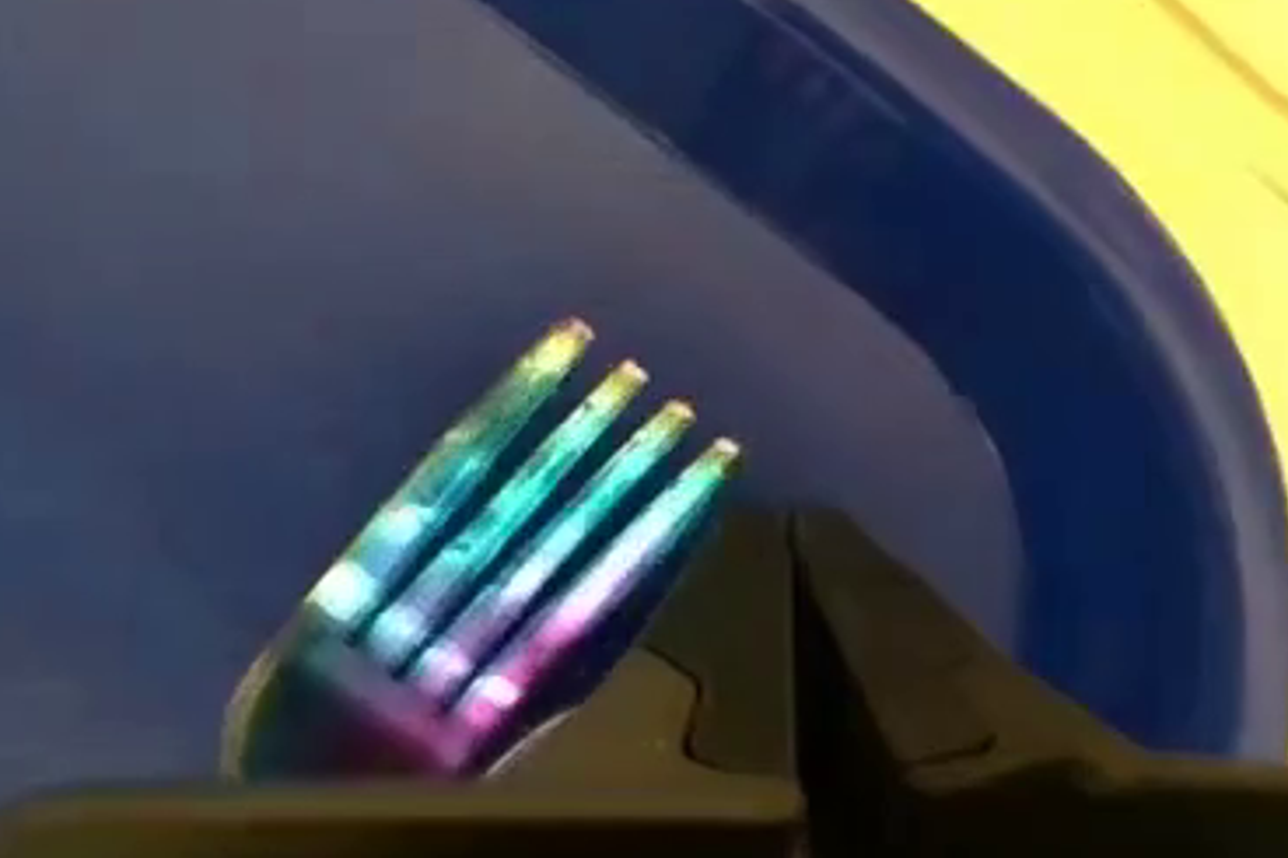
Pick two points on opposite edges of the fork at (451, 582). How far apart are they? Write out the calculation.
True span ≈ 2.5 cm
Opposite edges: (376, 516), (555, 673)
Apparent span = √((555 - 376)² + (673 - 516)²) = 238 px
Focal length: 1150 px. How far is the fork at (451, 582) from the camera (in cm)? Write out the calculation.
Distance = focal length · true span / apparent span = 1150 · 2.5 / 238 = 12.1 cm
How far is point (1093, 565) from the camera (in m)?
0.122
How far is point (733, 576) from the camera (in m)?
0.087
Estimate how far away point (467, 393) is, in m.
0.123
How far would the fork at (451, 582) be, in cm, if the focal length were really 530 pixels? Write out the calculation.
Distance = focal length · true span / apparent span = 530 · 2.5 / 238 = 5.6 cm
